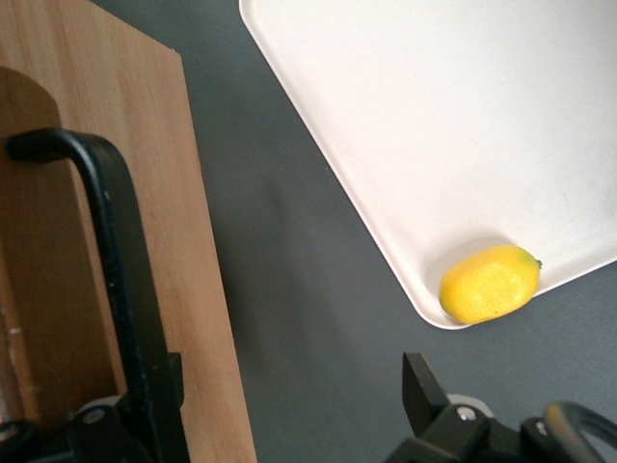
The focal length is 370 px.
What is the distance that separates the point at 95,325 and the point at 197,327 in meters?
0.07

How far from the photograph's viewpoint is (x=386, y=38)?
1.067 ft

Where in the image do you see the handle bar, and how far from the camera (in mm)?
(117, 270), 100 mm

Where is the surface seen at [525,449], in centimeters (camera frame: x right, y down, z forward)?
(5.1, 5.2, 8.8)

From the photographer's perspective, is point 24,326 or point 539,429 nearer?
point 539,429

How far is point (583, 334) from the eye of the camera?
1.036 feet

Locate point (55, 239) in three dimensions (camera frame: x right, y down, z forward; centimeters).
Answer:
(-8.8, 0.3, 12.5)

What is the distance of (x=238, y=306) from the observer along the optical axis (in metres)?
0.41

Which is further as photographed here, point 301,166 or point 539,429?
point 301,166

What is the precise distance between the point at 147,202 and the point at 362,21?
0.26 meters

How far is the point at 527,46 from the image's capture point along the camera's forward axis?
0.30 metres

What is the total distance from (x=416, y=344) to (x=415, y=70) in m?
0.25

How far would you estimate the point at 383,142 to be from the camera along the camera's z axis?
0.34 m

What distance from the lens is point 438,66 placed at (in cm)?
31.7

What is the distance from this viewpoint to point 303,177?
1.201 feet

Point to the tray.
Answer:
(434, 115)

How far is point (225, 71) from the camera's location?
1.227ft

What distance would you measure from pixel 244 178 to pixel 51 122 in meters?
0.25

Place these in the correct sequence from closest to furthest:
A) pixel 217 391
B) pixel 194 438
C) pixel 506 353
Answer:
pixel 194 438, pixel 217 391, pixel 506 353
